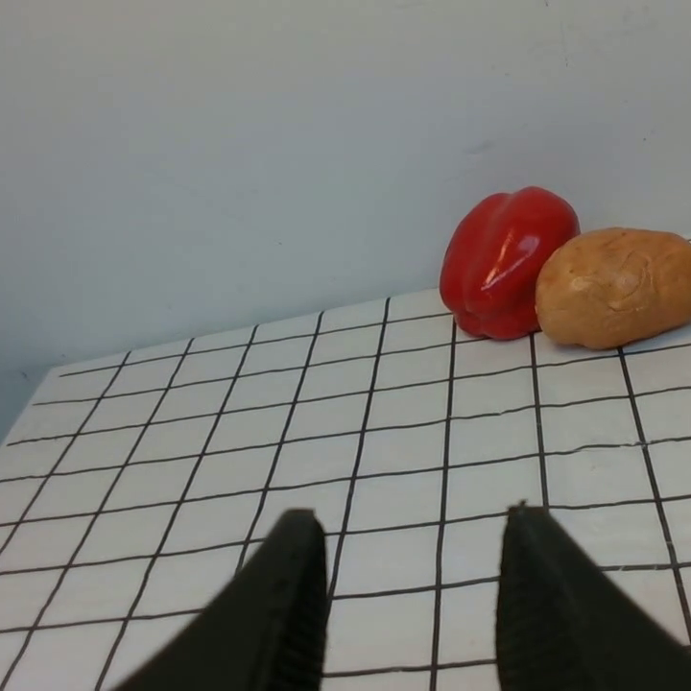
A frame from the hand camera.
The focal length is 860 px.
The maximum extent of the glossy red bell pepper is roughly 9.2cm.
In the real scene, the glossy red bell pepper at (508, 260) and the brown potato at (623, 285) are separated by 6.8cm, point to point.
